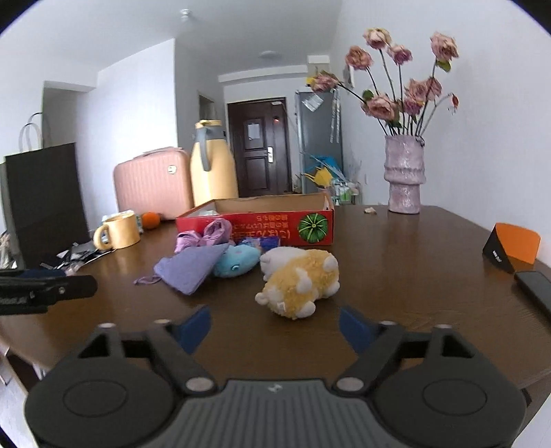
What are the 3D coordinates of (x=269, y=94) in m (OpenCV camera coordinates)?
(-0.131, -2.982, 4.355)

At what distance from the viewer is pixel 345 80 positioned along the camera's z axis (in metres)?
2.143

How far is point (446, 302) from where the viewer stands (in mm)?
270

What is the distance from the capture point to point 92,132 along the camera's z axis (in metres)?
2.705

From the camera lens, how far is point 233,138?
186.86 inches

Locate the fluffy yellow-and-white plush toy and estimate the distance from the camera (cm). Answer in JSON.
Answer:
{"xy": [300, 281], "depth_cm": 26.6}

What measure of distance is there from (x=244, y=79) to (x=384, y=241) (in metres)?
4.919

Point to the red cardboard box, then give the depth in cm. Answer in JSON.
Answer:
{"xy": [262, 224], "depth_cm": 49.2}

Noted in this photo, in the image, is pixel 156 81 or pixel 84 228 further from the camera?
pixel 156 81

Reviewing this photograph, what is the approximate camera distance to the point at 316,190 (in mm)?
3223

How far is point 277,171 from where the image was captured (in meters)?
4.904

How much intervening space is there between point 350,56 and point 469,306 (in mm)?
640

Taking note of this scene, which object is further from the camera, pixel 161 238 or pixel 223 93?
pixel 223 93

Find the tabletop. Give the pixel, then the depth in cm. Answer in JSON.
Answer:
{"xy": [413, 262], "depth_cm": 38.9}

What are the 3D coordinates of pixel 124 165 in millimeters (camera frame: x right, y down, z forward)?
(-525, -283, 743)

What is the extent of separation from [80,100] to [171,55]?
66.69 inches

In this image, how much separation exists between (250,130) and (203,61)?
5.734 ft

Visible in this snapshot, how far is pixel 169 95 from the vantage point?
2.516 metres

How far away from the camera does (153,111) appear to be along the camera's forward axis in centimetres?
258.9

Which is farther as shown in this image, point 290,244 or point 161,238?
point 161,238
